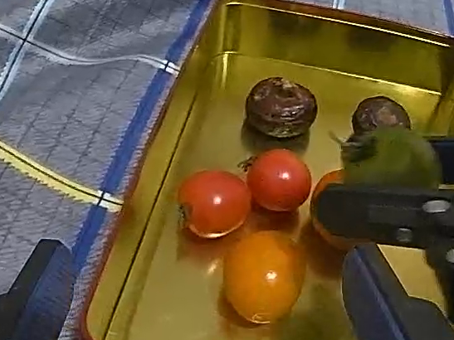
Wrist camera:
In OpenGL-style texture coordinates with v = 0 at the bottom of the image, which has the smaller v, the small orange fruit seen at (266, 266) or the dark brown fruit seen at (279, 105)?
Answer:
The small orange fruit
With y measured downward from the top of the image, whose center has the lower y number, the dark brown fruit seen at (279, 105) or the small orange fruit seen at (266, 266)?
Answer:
The dark brown fruit
